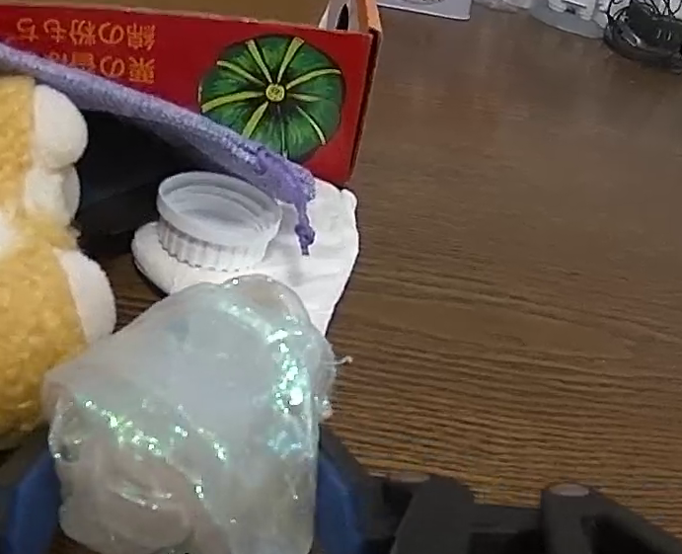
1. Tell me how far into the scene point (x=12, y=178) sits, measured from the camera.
163 millimetres
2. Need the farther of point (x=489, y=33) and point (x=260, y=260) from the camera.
point (x=489, y=33)
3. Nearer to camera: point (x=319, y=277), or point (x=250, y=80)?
point (x=319, y=277)
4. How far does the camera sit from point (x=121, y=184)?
239 millimetres
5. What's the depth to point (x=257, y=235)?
231 millimetres
